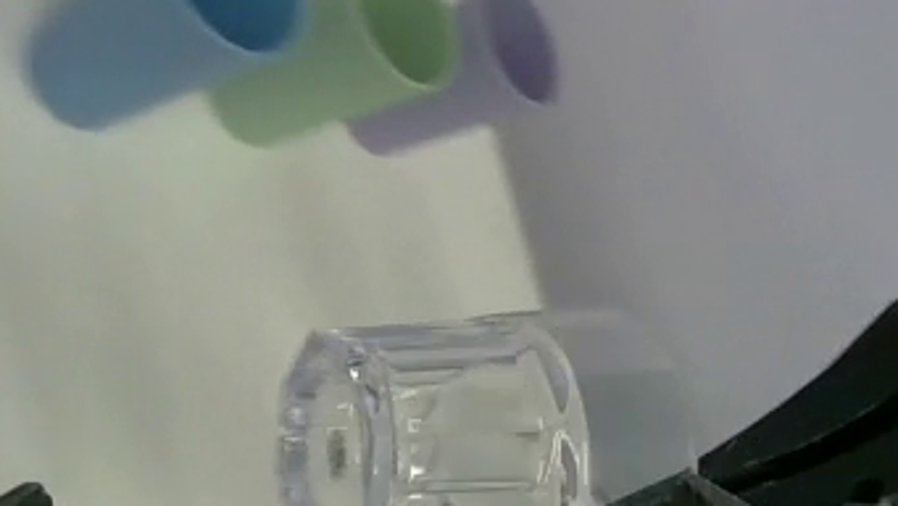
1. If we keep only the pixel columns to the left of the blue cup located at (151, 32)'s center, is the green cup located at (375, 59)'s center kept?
no
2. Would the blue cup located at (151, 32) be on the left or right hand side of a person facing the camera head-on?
right
